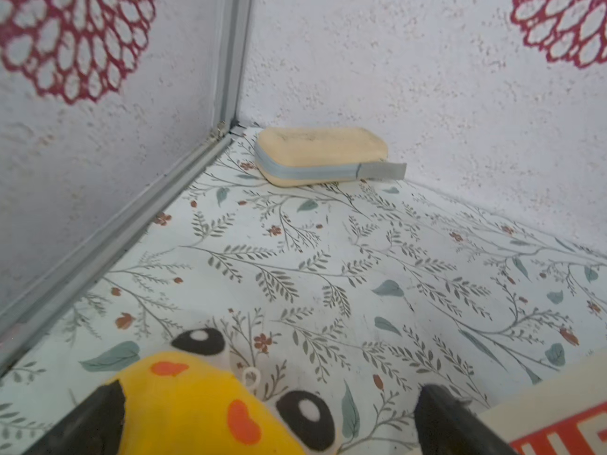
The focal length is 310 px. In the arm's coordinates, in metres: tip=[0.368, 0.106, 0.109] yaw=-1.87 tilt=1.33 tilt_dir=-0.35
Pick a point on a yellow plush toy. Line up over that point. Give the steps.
Yellow plush toy: at (196, 430)
Where the gripper would land: (252, 440)
Error right in the picture: about -0.020 m
Error up in the picture: about 0.001 m
Picture right, in the arm's axes = (cos(yaw), sin(yaw)) = (cos(-1.87), sin(-1.87)) = (-0.295, -0.956)
Picture up, in the arm's axes = (-sin(yaw), cos(yaw)) = (0.956, -0.295)
Move = error right * picture right + error up * picture up = -0.020 * (-0.295, -0.956) + 0.001 * (0.956, -0.295) = (0.007, 0.019) m
Target = tip + move = (0.368, 0.106) + (0.007, 0.019) = (0.375, 0.125) m
Distance to move = sqrt(0.007^2 + 0.019^2) = 0.02025 m
Lined up before moving (within 0.02 m)? 0.02025 >= 0.02, so no
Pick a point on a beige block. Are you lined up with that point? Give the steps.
Beige block: at (323, 153)
Where the gripper would land: (252, 440)
Error right in the picture: about 0.078 m
Error up in the picture: about 0.283 m
Picture right, in the arm's axes = (cos(yaw), sin(yaw)) = (cos(-1.87), sin(-1.87)) = (-0.295, -0.956)
Picture up, in the arm's axes = (-sin(yaw), cos(yaw)) = (0.956, -0.295)
Move = error right * picture right + error up * picture up = 0.078 * (-0.295, -0.956) + 0.283 * (0.956, -0.295) = (0.248, -0.158) m
Target = tip + move = (0.368, 0.106) + (0.248, -0.158) = (0.616, -0.052) m
Distance to move = sqrt(0.248^2 + (-0.158)^2) = 0.294 m
Lined up (within 0.02 m)? 0.294 >= 0.02, so no
